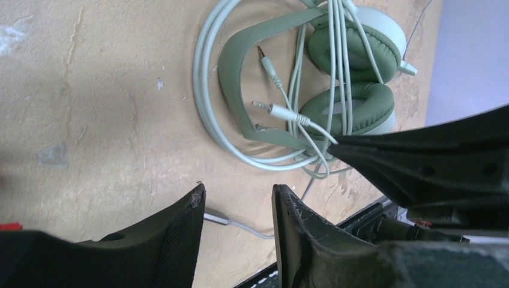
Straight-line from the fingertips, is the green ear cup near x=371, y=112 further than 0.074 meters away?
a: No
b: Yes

b

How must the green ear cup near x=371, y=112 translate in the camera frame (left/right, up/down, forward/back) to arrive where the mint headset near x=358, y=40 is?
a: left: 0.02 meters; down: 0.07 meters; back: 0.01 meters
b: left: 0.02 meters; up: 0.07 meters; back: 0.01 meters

b

